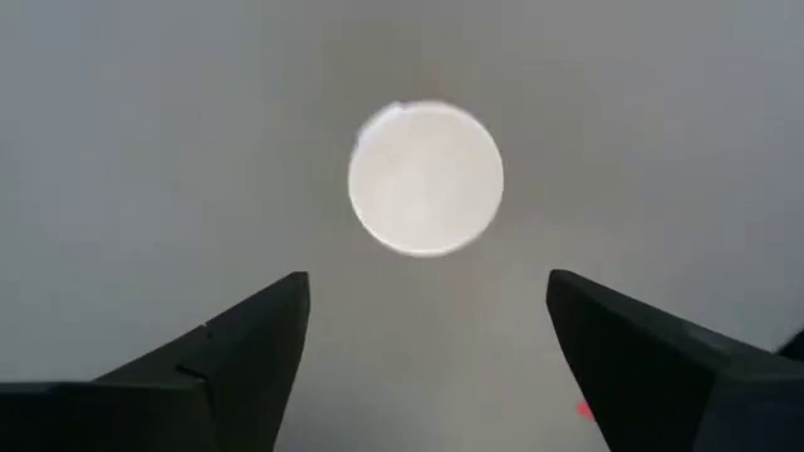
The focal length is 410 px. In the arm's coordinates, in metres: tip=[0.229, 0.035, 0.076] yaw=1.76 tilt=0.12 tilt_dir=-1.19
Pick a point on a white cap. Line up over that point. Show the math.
White cap: at (425, 165)
Going straight down, the gripper lands at: (440, 204)
Gap right in the picture ≈ -0.004 m
Gap up in the picture ≈ 0.033 m
Picture right, in the arm's axes = (cos(yaw), sin(yaw)) = (cos(1.76), sin(1.76)) = (-0.188, 0.982)
Picture up, in the arm's axes = (-sin(yaw), cos(yaw)) = (-0.982, -0.188)
Move = gap right · picture right + gap up · picture up = -0.004 · (-0.188, 0.982) + 0.033 · (-0.982, -0.188) = (-0.032, -0.010) m
Goal = tip + move = (0.229, 0.035) + (-0.032, -0.010) = (0.197, 0.025) m
Length of the move = √((-0.032)² + (-0.010)²) = 0.034 m
Lined up already (within 0.02 m)? 0.034 ≥ 0.02, so no
